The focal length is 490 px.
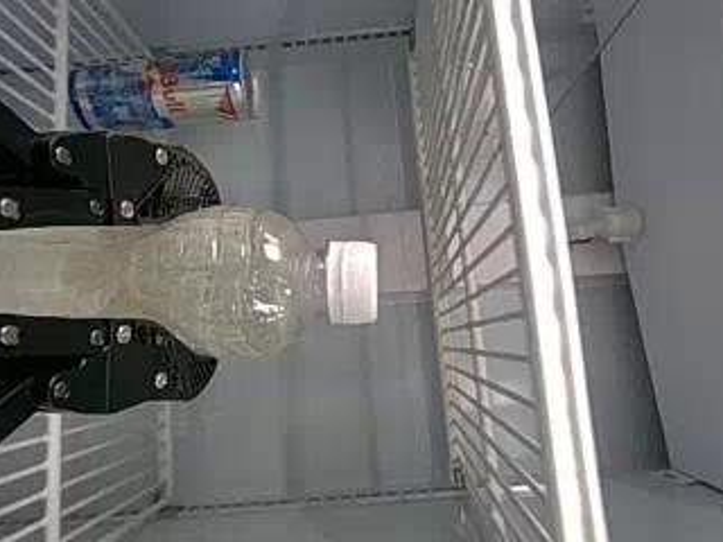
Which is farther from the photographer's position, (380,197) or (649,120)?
(380,197)

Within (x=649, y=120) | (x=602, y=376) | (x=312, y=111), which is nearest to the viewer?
(x=649, y=120)

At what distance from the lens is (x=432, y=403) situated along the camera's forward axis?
19.61 inches

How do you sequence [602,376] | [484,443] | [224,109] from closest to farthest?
[484,443], [224,109], [602,376]

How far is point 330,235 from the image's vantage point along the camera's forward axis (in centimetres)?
50.6

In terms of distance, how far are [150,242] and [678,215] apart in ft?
1.340

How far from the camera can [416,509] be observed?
1.365ft

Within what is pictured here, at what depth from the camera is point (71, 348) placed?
0.420 feet

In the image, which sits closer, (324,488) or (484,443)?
(484,443)

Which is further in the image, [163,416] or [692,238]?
[163,416]

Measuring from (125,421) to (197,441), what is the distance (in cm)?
7.2

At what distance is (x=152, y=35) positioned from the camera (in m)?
0.493

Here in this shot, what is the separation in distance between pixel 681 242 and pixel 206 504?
480mm

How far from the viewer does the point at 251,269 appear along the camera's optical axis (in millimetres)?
150

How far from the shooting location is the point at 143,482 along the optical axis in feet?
1.528

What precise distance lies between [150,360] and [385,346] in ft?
1.208

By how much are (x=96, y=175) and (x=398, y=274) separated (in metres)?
0.380

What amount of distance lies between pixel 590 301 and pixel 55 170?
476mm

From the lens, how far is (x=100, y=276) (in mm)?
150

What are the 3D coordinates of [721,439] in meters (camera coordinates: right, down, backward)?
(0.279, 0.130, -0.369)

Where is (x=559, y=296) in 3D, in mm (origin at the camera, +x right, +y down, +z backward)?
(64, 8, -156)

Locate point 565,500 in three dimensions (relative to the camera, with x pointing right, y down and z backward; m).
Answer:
(0.062, 0.069, -0.146)

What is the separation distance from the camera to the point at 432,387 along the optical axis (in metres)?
0.500
